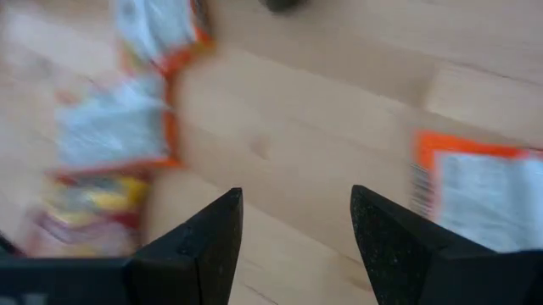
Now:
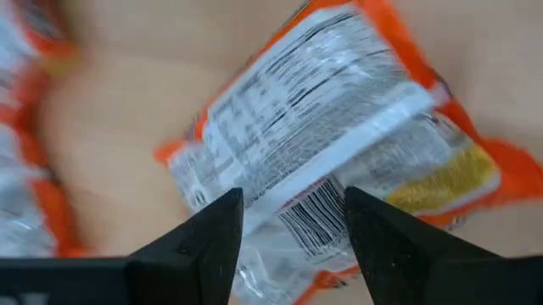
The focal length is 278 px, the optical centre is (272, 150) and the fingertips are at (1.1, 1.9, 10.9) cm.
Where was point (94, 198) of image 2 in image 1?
[202, 133]
